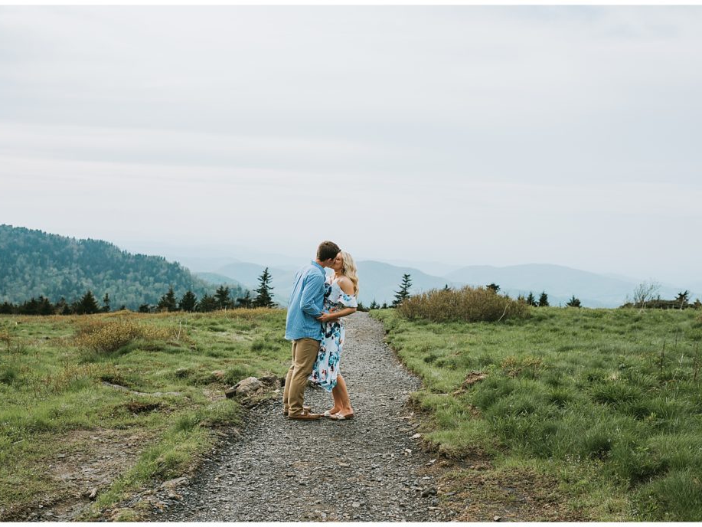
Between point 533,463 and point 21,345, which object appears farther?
point 21,345

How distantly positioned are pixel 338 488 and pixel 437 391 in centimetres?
477

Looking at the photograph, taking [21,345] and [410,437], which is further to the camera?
[21,345]

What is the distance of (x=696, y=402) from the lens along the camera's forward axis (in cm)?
820

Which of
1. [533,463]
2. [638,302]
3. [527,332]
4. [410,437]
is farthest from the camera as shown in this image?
[638,302]

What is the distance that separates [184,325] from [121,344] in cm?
600

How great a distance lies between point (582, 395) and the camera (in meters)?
8.68

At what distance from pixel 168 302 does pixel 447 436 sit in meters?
42.0

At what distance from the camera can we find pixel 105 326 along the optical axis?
54.7ft

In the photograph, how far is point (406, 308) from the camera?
2457 centimetres

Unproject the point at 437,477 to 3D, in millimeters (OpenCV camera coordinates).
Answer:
(1061, 2632, 6796)

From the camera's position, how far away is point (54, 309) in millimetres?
48315

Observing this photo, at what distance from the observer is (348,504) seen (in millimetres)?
5997

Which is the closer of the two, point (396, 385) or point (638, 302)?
point (396, 385)

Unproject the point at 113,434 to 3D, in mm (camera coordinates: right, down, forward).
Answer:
(-3597, 2596, 8230)

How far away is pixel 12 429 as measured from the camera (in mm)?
7835

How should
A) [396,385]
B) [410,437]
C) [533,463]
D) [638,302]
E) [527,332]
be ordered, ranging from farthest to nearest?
[638,302], [527,332], [396,385], [410,437], [533,463]

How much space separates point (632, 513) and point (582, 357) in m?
6.65

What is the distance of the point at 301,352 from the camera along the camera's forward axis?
28.5 ft

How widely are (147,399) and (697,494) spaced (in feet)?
27.5

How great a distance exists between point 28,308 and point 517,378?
48.5 meters

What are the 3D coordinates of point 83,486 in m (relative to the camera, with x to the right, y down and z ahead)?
(-3.16, 2.63, 6.41)

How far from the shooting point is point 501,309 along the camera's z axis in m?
22.6
